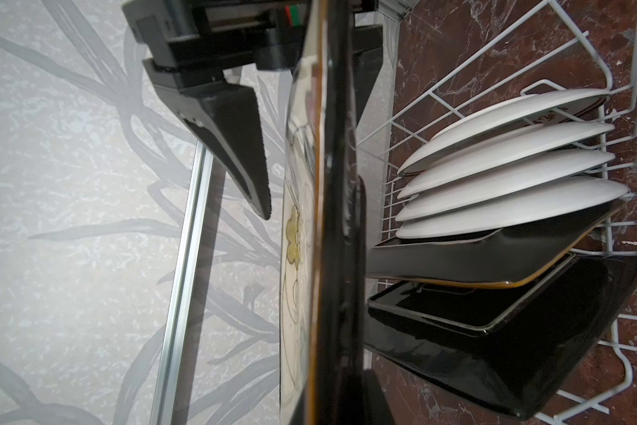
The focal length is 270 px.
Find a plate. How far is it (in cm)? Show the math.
Position in the image: (568, 195)
Endpoints: (508, 195), (515, 224)
Apparent size = sqrt((515 - 508)**2 + (224 - 195)**2) = 30 px
Actual size ~ 2.1 cm
Depth = focal length * actual size / apparent size = 270 * 2.1 / 30 = 18.9 cm
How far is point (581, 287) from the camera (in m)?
0.20
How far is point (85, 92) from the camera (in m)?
0.43
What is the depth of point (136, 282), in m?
0.44
